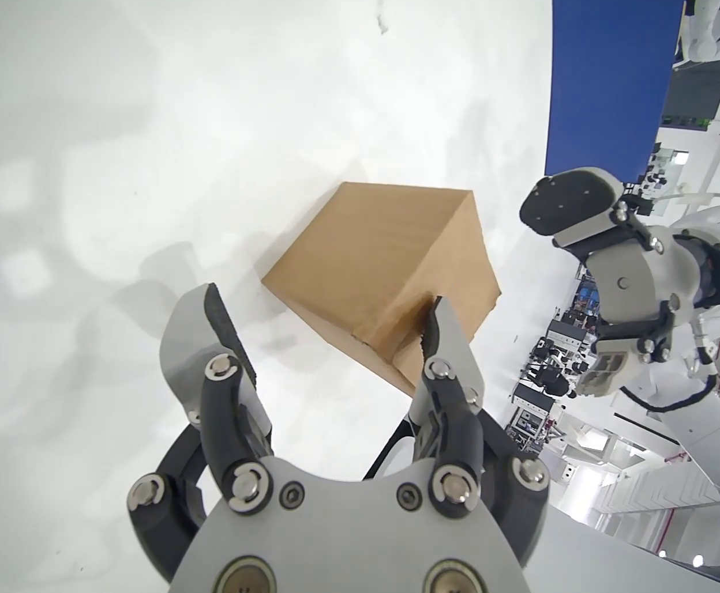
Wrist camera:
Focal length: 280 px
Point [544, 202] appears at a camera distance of 0.191 m.
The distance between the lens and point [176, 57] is 0.094 m.
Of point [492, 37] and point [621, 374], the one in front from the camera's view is point [621, 374].
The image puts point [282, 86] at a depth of 0.125 m.
